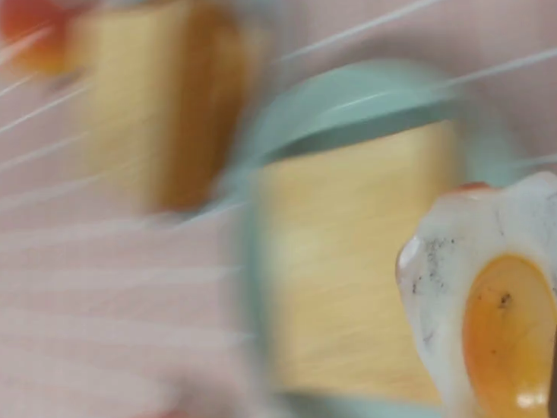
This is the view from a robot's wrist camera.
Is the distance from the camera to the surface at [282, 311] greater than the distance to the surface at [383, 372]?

Yes.

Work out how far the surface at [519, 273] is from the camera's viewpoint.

The surface at [519, 273] sits about 5.0 in away.

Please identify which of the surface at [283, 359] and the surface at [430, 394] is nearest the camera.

I'd say the surface at [430, 394].

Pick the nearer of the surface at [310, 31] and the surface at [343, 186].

The surface at [343, 186] is closer to the camera.

